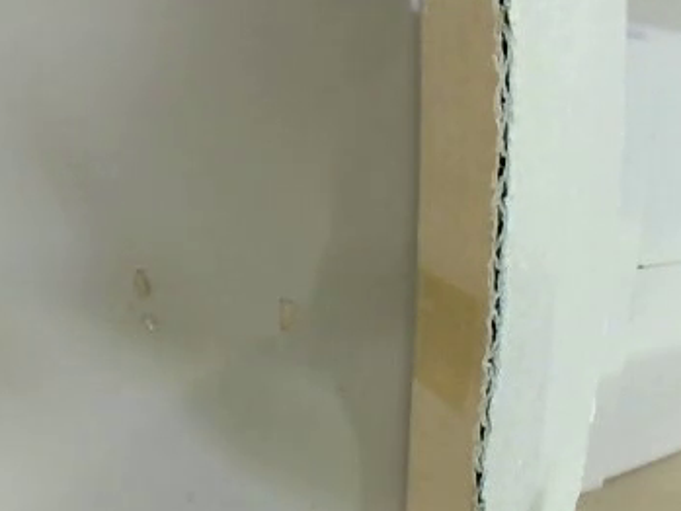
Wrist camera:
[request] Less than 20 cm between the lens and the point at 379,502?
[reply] no
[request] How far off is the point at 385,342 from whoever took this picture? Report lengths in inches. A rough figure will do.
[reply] 11
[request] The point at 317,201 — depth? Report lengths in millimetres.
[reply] 263
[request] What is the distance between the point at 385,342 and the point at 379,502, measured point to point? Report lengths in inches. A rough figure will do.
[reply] 3
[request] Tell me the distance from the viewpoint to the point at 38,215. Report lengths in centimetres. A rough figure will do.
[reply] 22
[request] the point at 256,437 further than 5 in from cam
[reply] yes
